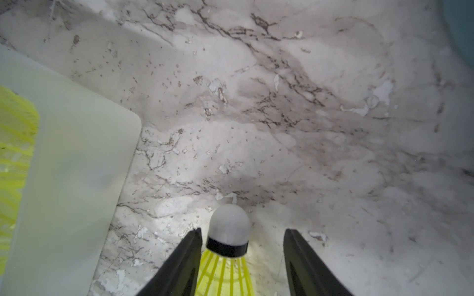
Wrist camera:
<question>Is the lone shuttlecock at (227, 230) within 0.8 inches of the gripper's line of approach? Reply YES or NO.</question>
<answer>YES</answer>
